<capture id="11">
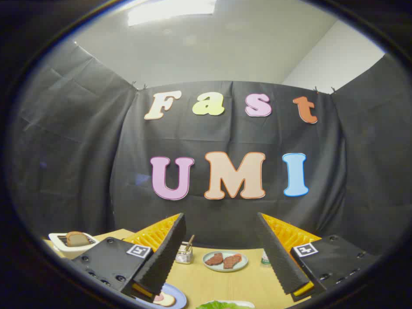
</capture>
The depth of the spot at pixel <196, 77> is 202.7 centimeters.
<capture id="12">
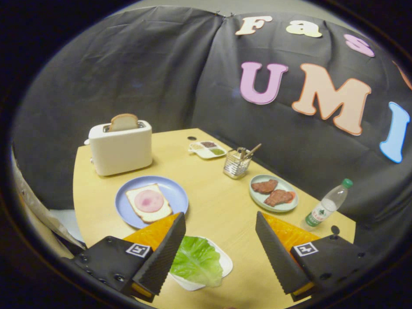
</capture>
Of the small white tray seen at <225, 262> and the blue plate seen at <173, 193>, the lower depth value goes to the small white tray.
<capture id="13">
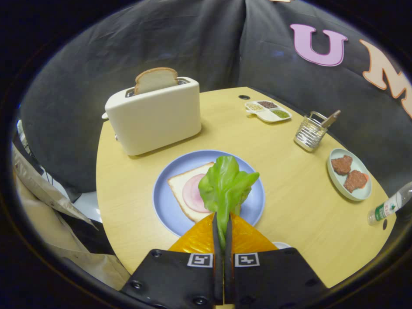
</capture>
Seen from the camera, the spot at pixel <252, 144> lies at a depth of 38.0 centimeters.
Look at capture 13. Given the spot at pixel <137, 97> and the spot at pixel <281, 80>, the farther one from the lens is the spot at pixel <281, 80>.
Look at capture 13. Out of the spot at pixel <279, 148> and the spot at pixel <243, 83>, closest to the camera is the spot at pixel <279, 148>.
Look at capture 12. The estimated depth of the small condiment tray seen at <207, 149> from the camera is 71.4 centimeters.
